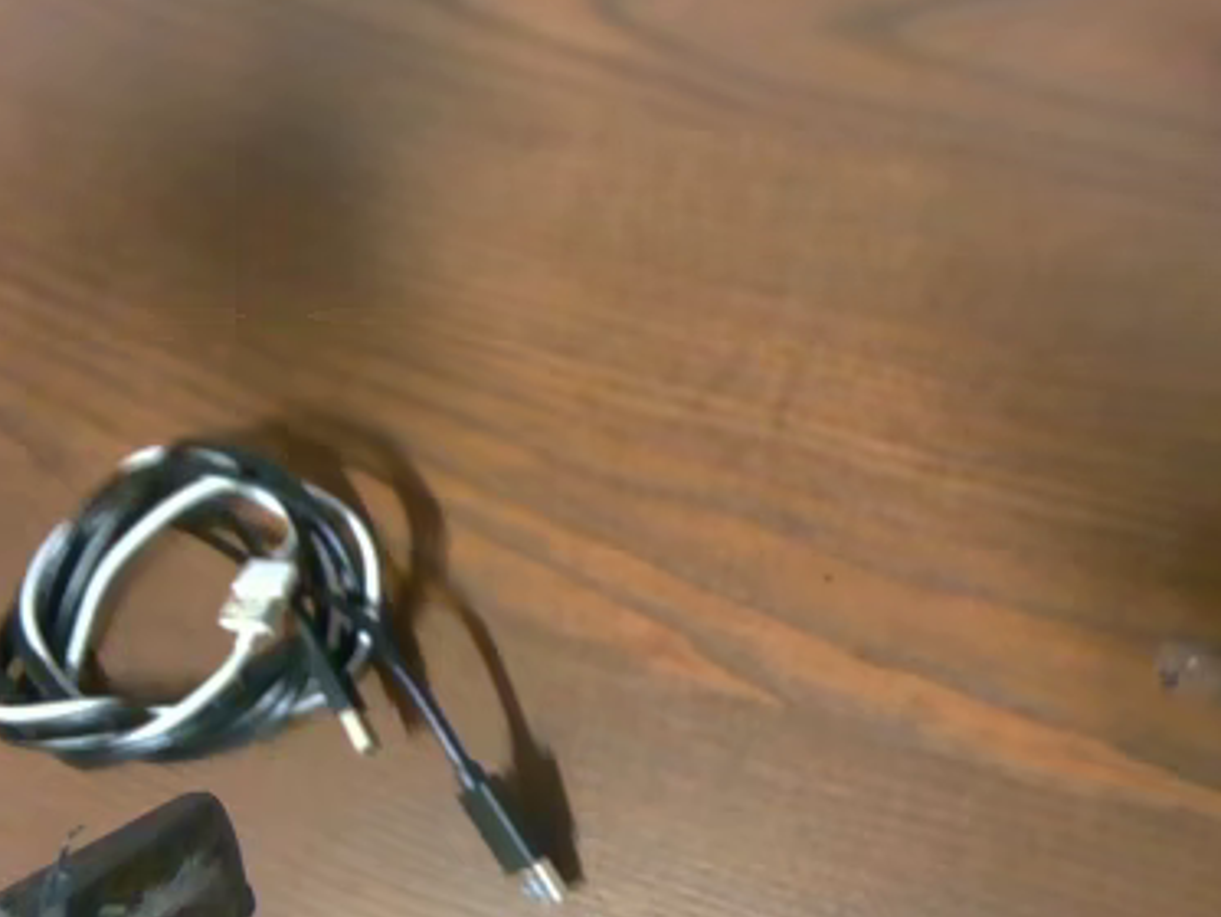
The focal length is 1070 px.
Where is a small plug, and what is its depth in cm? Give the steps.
Position in the image: (522, 859)
Opposite edges: (465, 779), (552, 902)
Size in pixels = √((552 − 465)² + (902 − 779)²) = 151 px
Actual size ≈ 4.2 cm
Distance from the camera = focal length × actual size / size in pixels = 1070 × 4.2 / 151 = 29.8 cm
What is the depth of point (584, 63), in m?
0.400
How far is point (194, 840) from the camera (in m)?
0.086
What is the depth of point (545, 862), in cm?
29.7
